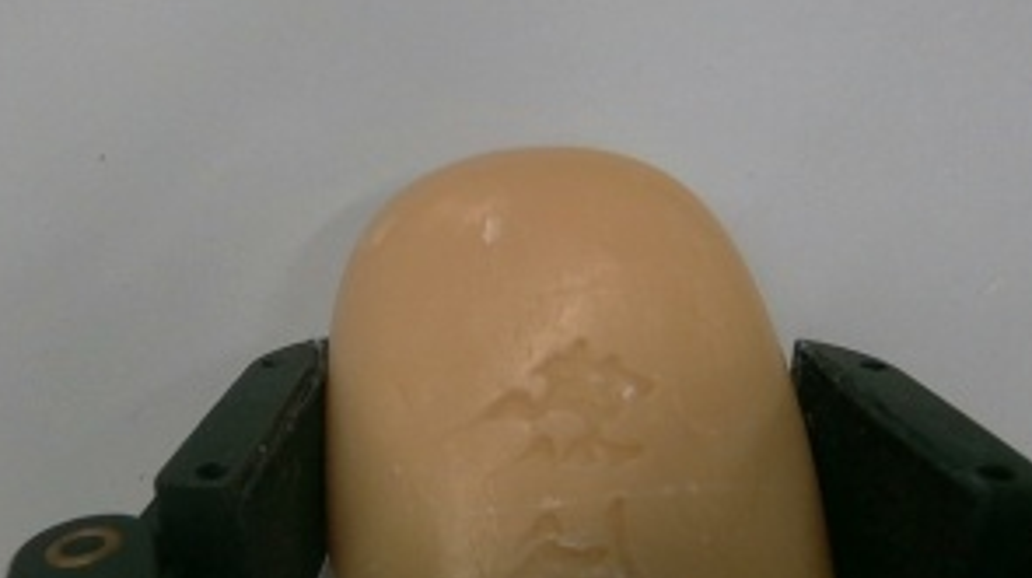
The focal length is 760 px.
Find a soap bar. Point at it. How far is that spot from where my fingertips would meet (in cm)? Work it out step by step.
Where the fingertips would meet: at (547, 401), depth ≈ 11.4 cm
Soap bar: at (582, 576), depth ≈ 7.2 cm
Ahead = object depth - fingertip depth = 7.2 - 11.4 = -4.2 cm
Right of the fingertips ≈ 0.0 cm
Down from the fingertips ≈ 1.4 cm
Total distance = sqrt(ahead^2 + right^2 + down^2) = sqrt((-4.2)^2 + 0.0^2 + 1.4^2) = 4.4 cm
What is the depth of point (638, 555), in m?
0.07
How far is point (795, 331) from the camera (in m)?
0.11
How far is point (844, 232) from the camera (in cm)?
11.9
